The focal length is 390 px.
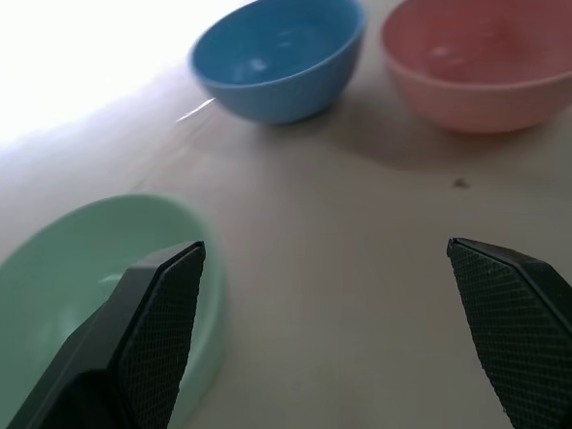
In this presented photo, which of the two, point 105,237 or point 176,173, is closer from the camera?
point 105,237

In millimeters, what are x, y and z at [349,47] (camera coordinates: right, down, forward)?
(40, -105, 239)

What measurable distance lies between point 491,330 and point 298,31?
0.963 ft

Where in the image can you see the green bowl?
[60,276]

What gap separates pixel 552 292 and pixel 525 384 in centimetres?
1.8

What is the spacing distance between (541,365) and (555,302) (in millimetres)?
12

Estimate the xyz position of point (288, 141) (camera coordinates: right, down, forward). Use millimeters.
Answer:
(2, -53, 278)

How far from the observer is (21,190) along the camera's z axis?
342 millimetres

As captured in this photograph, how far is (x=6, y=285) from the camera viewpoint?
19.6 cm

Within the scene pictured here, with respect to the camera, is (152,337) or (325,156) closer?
(152,337)

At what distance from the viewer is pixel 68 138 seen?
14.82 inches

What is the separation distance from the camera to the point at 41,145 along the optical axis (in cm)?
38.4

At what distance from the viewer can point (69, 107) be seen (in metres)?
0.418

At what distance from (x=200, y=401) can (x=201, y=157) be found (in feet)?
0.593

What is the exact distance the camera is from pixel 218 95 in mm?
260

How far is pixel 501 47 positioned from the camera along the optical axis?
258mm

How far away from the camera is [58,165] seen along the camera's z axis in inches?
13.79

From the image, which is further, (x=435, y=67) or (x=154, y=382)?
(x=435, y=67)
